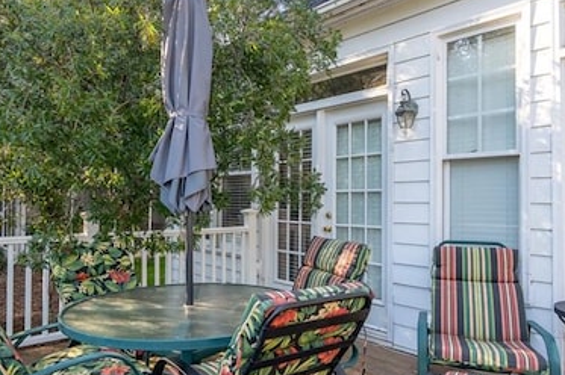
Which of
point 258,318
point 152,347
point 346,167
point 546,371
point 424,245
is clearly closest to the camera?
point 258,318

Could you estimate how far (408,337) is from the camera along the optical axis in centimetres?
427

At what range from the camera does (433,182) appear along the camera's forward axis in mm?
4073

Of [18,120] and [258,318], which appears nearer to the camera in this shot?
[258,318]

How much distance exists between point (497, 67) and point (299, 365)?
291 centimetres

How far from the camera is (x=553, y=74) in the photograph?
336 centimetres

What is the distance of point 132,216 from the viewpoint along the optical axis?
3979 millimetres

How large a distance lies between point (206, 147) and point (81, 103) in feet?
3.30

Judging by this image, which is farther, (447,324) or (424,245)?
(424,245)

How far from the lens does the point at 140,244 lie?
13.5 feet

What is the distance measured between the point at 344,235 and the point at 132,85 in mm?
2582

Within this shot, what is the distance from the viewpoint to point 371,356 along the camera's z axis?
4180 mm

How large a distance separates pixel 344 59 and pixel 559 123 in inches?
86.1

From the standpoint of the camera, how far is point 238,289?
10.4ft

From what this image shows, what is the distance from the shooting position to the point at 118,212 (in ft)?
12.5

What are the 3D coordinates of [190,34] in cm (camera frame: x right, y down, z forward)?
(-50, -83, 264)

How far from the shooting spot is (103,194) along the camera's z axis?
12.5 feet

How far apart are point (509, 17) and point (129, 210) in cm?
325

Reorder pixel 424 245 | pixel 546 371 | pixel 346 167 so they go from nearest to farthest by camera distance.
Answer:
pixel 546 371, pixel 424 245, pixel 346 167

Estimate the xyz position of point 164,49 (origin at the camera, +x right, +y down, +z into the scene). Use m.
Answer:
(-0.67, -0.78, 2.77)

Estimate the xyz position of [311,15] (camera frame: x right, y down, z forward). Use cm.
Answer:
(23, -140, 400)

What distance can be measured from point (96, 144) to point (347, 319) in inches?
77.4
